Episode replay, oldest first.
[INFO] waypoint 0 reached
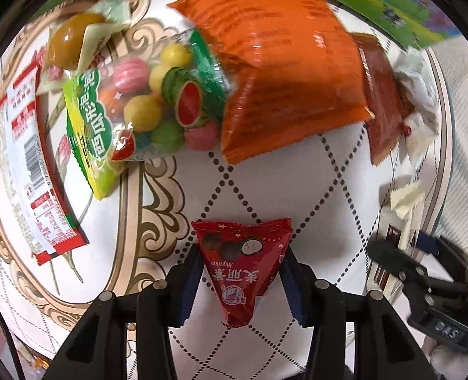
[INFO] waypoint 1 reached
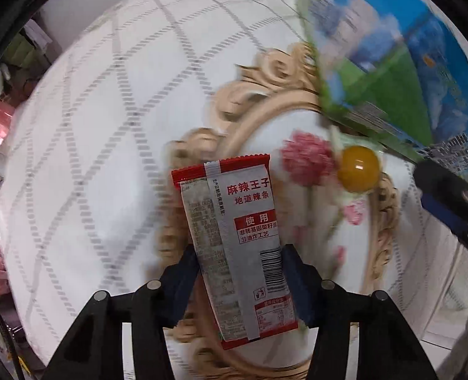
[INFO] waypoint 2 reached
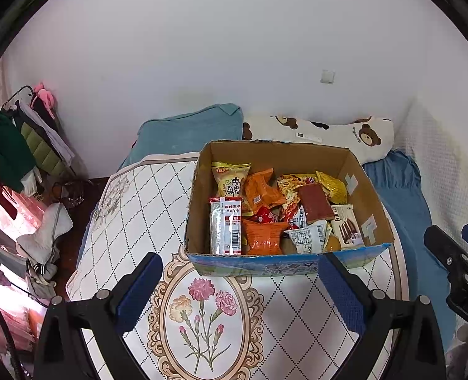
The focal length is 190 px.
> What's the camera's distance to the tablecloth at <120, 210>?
16.1in.
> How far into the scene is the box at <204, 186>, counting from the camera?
14.0in.
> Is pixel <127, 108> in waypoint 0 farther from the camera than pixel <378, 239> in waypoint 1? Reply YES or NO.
NO.
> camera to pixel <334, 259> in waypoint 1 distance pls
4.8in.
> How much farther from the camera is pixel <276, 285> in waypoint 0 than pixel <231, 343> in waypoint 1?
1.0in.
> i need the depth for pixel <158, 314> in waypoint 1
2.4in.
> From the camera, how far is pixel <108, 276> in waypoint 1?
4.1in.
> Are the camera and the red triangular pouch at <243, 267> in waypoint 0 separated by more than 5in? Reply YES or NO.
NO.
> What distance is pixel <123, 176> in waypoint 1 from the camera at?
4.5in.
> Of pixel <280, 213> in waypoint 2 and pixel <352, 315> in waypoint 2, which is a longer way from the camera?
Pixel <280, 213> in waypoint 2.
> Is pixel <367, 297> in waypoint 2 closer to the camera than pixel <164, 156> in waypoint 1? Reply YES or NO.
YES.
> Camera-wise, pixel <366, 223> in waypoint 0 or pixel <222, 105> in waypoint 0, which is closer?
Pixel <222, 105> in waypoint 0.
